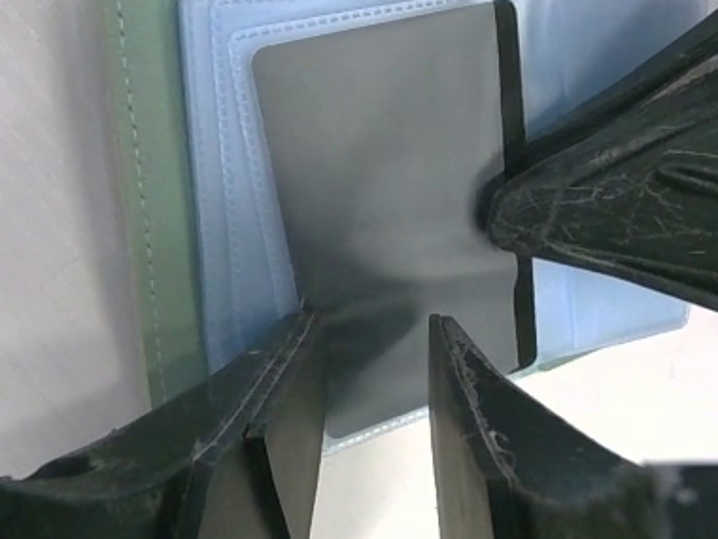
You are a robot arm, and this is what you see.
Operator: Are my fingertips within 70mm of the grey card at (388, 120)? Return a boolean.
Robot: true
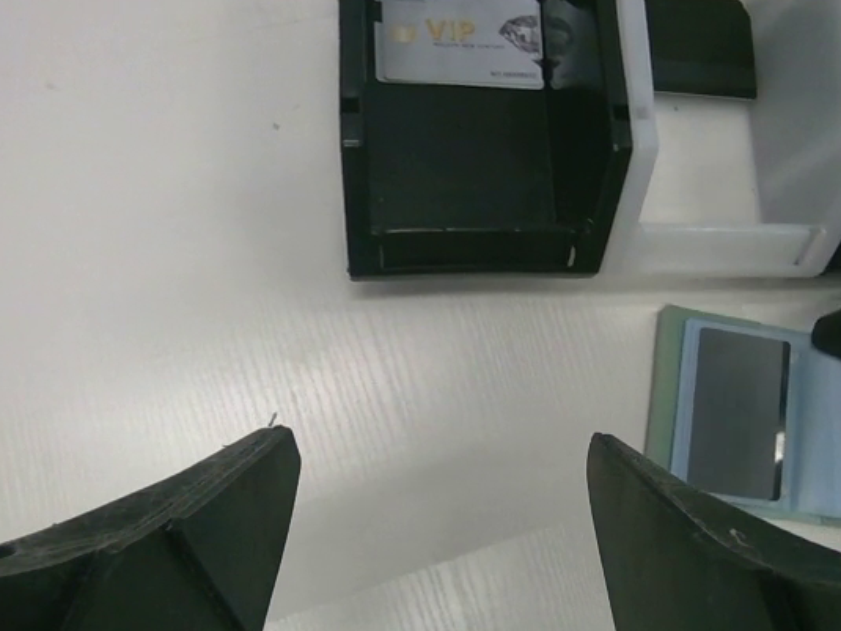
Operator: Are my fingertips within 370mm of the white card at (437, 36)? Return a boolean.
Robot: true
